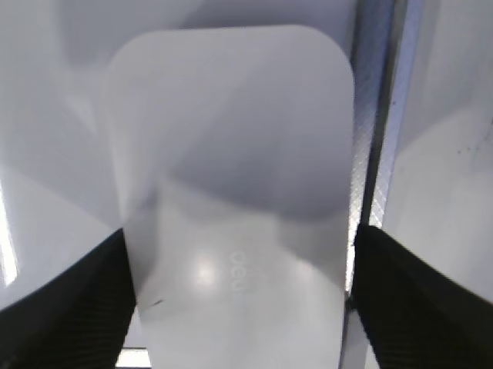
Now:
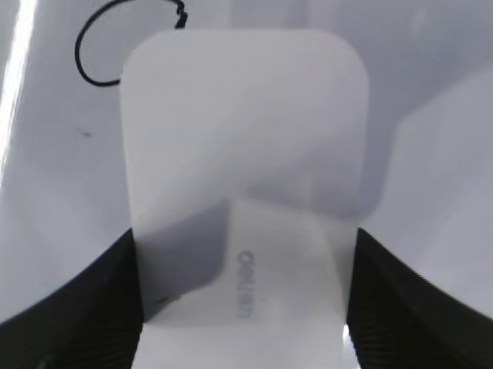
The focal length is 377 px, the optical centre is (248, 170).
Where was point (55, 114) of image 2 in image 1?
out of view
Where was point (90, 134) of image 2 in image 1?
out of view
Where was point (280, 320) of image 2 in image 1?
out of view
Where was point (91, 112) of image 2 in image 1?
out of view
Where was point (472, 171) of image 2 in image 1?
out of view
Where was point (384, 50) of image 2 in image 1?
out of view
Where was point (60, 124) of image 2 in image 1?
out of view
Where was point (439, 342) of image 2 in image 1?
on the gripper
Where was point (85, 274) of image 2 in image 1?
on the gripper
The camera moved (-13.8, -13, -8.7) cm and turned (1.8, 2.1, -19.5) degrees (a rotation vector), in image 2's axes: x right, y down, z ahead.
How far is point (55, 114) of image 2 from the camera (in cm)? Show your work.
Same point in image 1: out of view, so can't triangulate
Estimated depth ≈ 17.3 cm
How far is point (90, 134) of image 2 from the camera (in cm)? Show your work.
Same point in image 1: out of view, so can't triangulate
Estimated depth ≈ 17.5 cm
